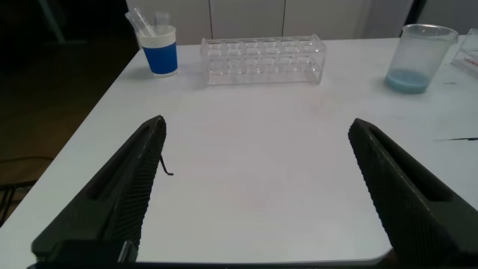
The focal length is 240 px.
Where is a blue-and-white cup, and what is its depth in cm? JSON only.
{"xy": [158, 45], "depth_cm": 48.1}
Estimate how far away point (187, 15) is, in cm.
126.8
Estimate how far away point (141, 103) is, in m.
0.45
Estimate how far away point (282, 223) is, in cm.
26.1
